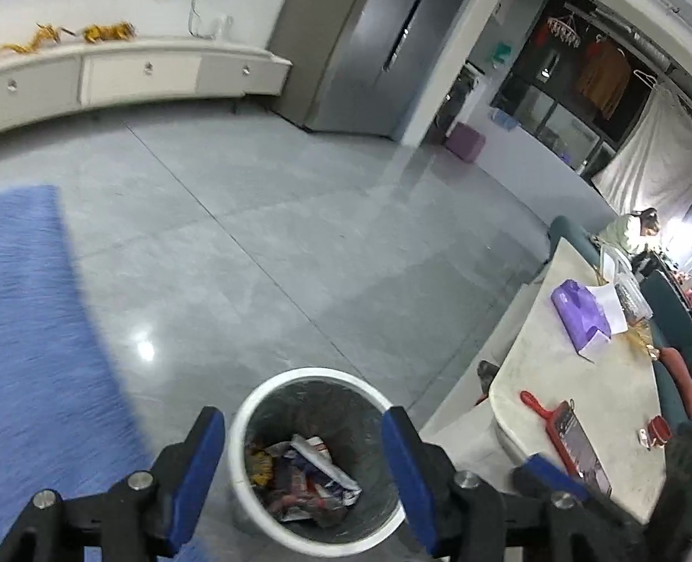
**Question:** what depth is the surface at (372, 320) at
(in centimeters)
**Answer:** Around 96.7 cm.

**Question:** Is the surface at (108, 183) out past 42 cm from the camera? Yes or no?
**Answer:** Yes.

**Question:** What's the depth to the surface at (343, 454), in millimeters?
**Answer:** Around 502 mm.

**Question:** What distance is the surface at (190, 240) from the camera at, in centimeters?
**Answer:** Around 88.9 cm.

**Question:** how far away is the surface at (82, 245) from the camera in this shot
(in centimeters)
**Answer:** Around 71.3 cm.

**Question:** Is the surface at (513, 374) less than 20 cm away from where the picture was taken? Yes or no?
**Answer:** No.

